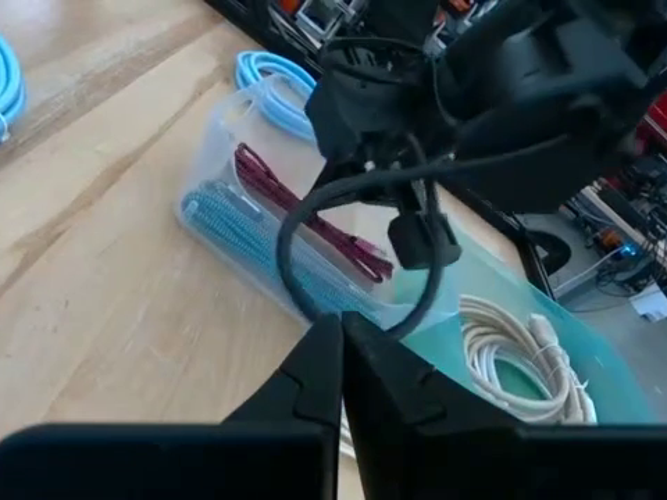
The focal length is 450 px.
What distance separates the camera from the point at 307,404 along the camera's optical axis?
6.2 centimetres

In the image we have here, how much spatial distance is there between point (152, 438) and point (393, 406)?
1.54 inches

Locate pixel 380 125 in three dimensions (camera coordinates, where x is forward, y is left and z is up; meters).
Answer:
(0.268, -0.026, 0.073)

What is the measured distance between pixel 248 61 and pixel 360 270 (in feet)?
0.950

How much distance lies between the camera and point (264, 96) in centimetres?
46.2

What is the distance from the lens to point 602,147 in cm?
20.4

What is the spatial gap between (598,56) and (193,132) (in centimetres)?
29.0

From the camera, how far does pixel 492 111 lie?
0.212m

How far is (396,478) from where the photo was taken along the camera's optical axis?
0.214 feet

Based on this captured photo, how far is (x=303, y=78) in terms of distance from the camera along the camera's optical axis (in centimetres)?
55.8

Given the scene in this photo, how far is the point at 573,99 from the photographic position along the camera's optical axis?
19.7cm

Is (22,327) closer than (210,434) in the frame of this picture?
No

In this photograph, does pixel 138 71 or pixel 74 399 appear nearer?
pixel 74 399

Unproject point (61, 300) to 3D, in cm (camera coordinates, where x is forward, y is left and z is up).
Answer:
(21.5, 13.7, -2.6)

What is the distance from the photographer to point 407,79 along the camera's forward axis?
0.284 m

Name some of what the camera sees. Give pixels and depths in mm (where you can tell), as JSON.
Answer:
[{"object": "bin", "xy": [263, 278], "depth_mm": 313}, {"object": "maroon cable", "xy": [257, 175]}]

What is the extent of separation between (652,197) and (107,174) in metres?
2.752
